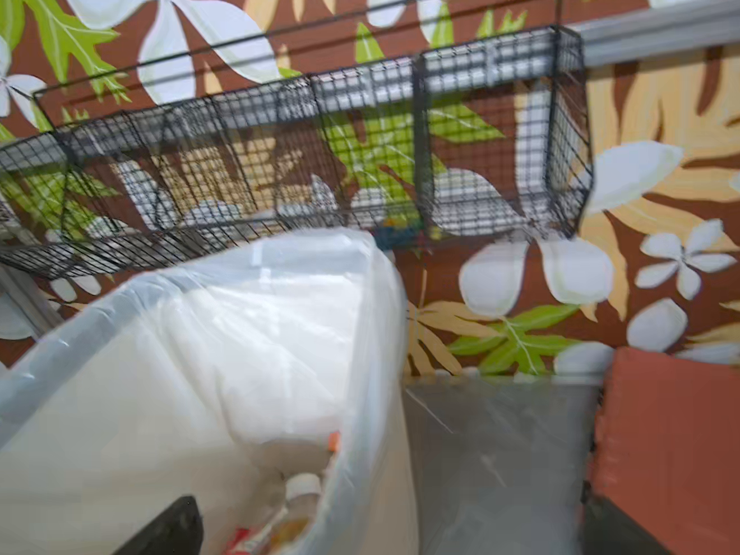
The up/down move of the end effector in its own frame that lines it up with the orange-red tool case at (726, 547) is 214 millimeters down.
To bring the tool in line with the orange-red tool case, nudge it right.
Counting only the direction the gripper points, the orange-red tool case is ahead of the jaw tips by 130 millimeters.
